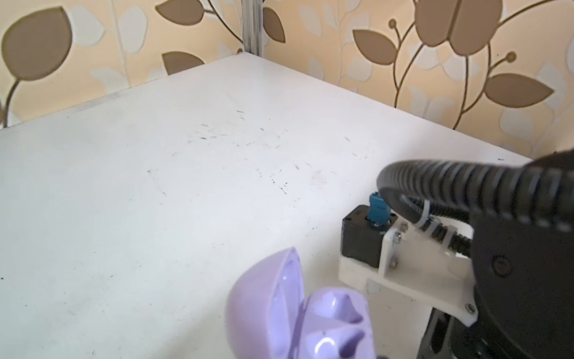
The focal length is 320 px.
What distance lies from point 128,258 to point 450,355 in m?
0.31

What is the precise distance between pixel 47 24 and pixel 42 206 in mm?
293

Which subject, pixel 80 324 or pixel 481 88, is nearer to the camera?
pixel 80 324

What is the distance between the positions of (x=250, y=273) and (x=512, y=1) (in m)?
0.62

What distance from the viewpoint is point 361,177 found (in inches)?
17.63

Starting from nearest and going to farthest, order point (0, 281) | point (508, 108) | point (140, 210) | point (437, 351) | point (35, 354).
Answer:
1. point (437, 351)
2. point (35, 354)
3. point (0, 281)
4. point (140, 210)
5. point (508, 108)

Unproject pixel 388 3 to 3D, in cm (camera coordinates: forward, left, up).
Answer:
(61.7, -20.4, 32.5)

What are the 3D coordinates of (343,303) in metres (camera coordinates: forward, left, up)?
(0.091, -0.017, -0.035)

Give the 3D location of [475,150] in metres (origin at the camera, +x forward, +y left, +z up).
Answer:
(0.513, -0.332, 0.048)

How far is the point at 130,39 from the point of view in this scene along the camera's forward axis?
0.64 m

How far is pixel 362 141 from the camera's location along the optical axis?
0.52 meters

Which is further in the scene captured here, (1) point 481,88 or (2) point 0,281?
(1) point 481,88

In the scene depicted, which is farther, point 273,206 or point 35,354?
point 273,206

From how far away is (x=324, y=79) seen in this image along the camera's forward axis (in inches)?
30.90

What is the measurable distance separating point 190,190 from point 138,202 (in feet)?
0.19

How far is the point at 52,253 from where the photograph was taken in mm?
347

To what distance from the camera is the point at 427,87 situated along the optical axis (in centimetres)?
63.1

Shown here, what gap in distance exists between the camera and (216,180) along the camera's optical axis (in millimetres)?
437

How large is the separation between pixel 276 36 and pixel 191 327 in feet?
2.33

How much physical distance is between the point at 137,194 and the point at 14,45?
0.30m

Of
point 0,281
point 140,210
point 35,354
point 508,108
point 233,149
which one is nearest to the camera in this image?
point 35,354

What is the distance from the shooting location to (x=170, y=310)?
0.973ft

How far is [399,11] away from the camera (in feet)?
2.00
